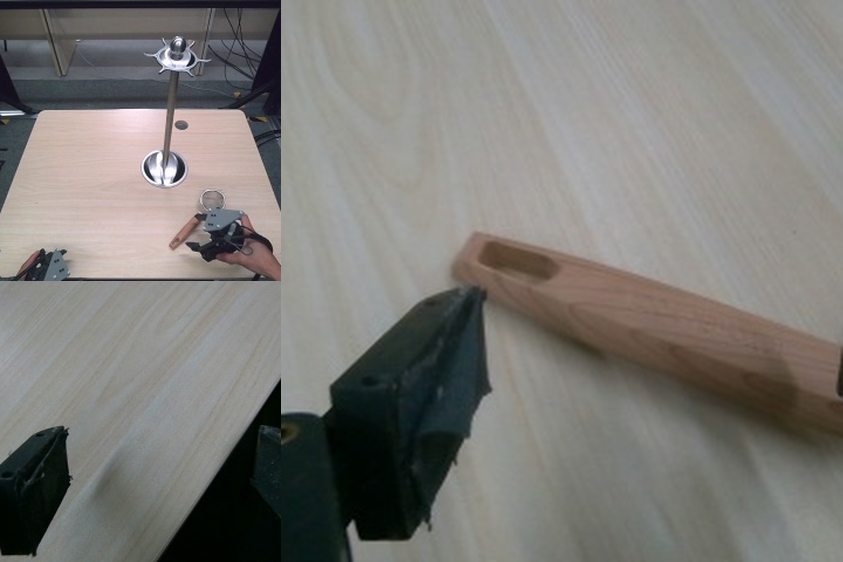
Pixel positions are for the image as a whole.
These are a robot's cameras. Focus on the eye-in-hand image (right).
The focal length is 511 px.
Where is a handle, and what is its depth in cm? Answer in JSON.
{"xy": [649, 328], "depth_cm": 12.9}
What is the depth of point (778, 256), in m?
0.161
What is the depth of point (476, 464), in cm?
12.6
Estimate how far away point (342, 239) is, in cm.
14.9
